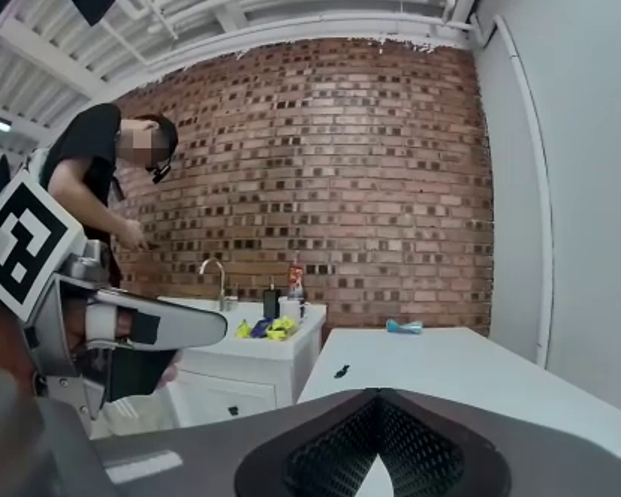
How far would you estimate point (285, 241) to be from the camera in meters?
1.132

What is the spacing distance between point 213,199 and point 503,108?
5.115 feet

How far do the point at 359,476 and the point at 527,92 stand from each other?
1.206 m

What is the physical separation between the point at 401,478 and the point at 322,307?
99.2cm

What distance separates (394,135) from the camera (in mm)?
1052

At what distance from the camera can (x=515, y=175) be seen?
2.285ft

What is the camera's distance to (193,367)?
680mm

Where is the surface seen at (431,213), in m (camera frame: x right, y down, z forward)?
(0.564, -0.183, 0.965)

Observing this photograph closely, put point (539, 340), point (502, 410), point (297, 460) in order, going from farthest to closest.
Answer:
point (539, 340), point (502, 410), point (297, 460)

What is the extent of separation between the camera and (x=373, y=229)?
1.030 meters

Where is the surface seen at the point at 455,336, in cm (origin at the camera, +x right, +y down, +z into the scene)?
(52.7, 32.4, 67.2)

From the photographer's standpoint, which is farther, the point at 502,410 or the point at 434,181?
the point at 434,181

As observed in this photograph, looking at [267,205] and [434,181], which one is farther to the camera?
[267,205]

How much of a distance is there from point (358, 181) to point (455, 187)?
1.595ft

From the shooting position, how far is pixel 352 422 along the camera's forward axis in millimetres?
72

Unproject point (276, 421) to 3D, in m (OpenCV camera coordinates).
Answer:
(-0.016, 0.059, 0.068)

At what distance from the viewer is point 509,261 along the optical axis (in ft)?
2.386

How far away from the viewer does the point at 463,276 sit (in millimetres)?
894

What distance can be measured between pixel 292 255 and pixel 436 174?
0.812m

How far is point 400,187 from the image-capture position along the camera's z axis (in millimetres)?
1017

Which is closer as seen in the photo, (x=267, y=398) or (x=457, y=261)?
(x=267, y=398)

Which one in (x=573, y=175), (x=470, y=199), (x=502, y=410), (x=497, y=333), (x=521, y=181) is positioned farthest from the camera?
(x=470, y=199)

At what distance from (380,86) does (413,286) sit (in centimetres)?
111.6
